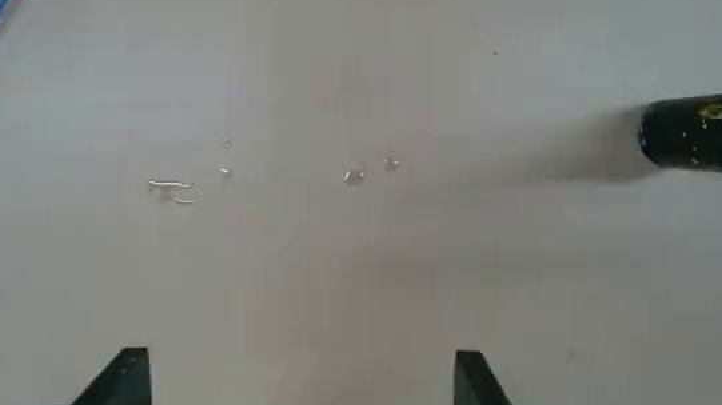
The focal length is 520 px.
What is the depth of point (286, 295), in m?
0.640
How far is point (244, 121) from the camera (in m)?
0.616
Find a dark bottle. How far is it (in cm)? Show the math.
Pixel: (706, 132)
Endpoints: (698, 97), (698, 168)
Apparent size = 168 - 97 = 71 px
Actual size: about 7.7 cm
Depth = focal length * actual size / apparent size = 520 * 7.7 / 71 = 56.4 cm
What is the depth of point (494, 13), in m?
0.617
